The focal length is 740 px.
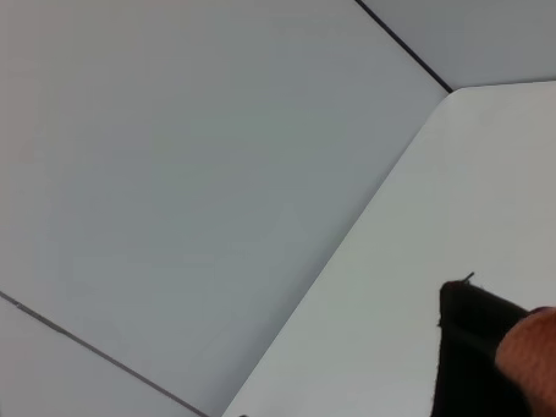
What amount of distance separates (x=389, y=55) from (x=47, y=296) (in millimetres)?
386

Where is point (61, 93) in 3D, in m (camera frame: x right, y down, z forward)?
(-0.179, -0.095, 0.616)

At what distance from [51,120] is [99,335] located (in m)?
0.193

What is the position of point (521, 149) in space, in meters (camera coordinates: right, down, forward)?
(0.189, -0.046, 0.581)

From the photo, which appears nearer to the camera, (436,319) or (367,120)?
(436,319)

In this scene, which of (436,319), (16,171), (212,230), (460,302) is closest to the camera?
(460,302)

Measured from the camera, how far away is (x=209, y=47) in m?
0.654

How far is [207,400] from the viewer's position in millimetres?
707

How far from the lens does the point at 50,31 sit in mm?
605

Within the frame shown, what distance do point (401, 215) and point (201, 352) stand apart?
0.748 feet

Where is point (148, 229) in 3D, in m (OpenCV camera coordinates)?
(-0.116, 0.019, 0.661)

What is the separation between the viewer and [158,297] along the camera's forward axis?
67.5 cm

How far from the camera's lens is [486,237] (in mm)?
545

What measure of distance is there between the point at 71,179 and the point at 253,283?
19.6 cm

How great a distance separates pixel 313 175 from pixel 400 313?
0.191 metres

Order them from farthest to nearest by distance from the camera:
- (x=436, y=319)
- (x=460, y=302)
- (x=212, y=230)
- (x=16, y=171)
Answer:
1. (x=212, y=230)
2. (x=16, y=171)
3. (x=436, y=319)
4. (x=460, y=302)

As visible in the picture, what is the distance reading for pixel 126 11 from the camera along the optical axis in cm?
62.3

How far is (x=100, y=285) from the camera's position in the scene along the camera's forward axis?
0.654 meters

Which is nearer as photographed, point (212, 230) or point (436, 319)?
point (436, 319)

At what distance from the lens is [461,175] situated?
62.5cm

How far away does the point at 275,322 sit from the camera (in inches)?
28.41

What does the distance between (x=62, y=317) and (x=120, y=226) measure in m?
0.093

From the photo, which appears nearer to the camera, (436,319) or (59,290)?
(436,319)
